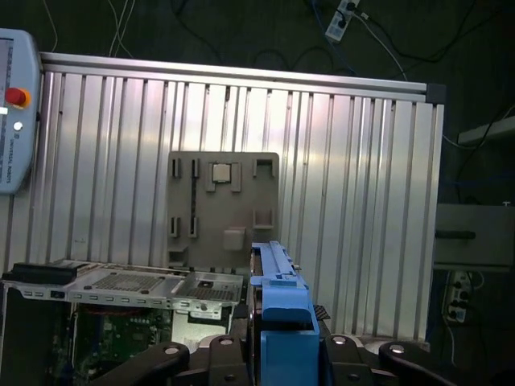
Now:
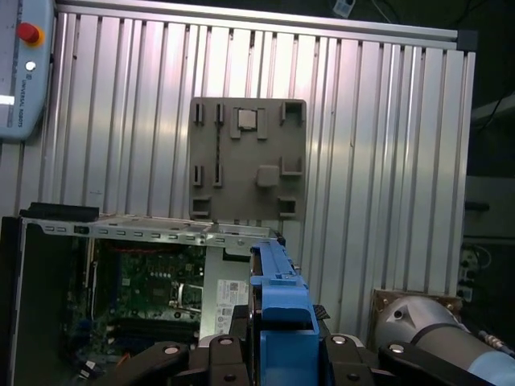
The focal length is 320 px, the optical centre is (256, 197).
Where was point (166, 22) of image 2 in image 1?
[145, 79]
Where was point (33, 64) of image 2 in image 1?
[20, 124]
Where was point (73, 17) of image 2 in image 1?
[59, 75]
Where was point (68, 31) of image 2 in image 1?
[55, 89]
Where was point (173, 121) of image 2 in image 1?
[152, 172]
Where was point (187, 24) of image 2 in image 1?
[166, 80]
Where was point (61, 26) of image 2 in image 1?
[48, 85]
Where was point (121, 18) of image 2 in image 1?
[104, 76]
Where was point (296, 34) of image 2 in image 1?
[269, 89]
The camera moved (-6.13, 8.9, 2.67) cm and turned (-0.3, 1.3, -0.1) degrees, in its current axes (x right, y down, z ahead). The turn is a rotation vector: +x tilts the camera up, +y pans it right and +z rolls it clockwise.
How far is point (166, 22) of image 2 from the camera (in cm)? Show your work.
Match in image 1: (145, 79)
Lens distortion: small
Corrected for the turn = (145, 79) rotated by (0.3, -1.3, 0.1) degrees = (137, 76)
Shift in y = 76 − 22 = 54 px
Pixels from centre = 76 − 197 = -121 px
Depth = (focal length × move down − pixels from centre × move ahead) / shift = (320 × 8.9 − (-121) × 2.67) / 54 = (2848 − (-323.07)) / 54 = 3171.07 / 54 = 58.7 cm
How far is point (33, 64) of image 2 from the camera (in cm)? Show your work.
Match in image 1: (20, 124)
Lens distortion: small
Corrected for the turn = (20, 124) rotated by (0.3, -1.3, 0.1) degrees = (8, 121)
Shift in y = 121 − 64 = 57 px
Pixels from centre = 121 − 197 = -76 px
Depth = (focal length × move down − pixels from centre × move ahead) / shift = (320 × 8.9 − (-76) × 2.67) / 57 = (2848 − (-202.92)) / 57 = 3050.92 / 57 = 53.5 cm
